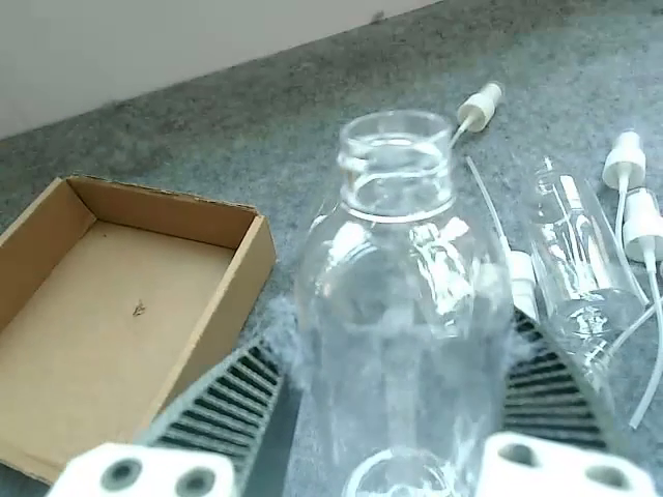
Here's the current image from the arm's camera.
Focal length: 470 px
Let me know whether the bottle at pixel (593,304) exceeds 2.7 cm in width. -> Yes.
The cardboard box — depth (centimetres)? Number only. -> 29.6
